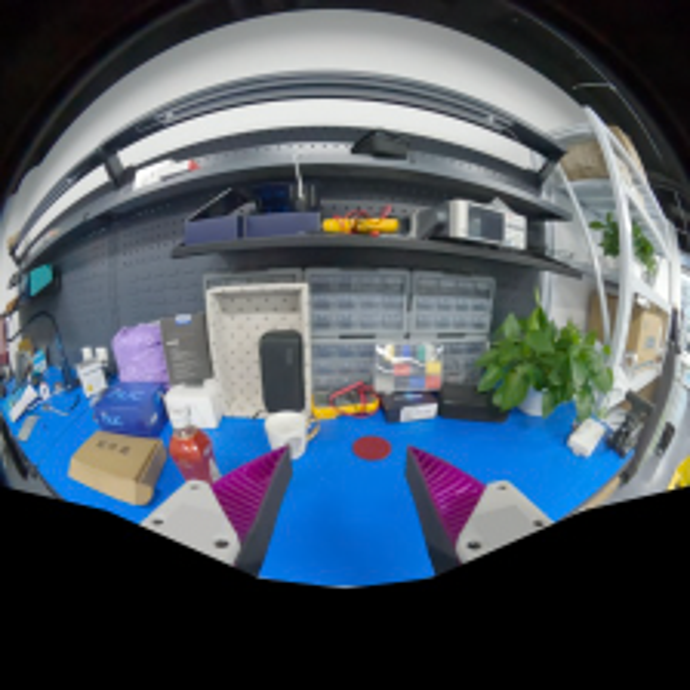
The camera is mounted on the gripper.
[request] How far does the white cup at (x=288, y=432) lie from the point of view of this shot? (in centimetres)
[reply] about 55.3 cm
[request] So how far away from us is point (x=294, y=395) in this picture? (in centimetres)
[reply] about 67.9 cm
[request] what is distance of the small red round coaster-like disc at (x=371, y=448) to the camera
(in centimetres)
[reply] about 58.7 cm
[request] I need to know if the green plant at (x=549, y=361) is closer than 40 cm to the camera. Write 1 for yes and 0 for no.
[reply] 0
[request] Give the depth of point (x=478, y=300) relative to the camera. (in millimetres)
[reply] about 749 mm
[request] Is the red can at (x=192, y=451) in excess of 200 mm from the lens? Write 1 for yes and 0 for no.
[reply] 1
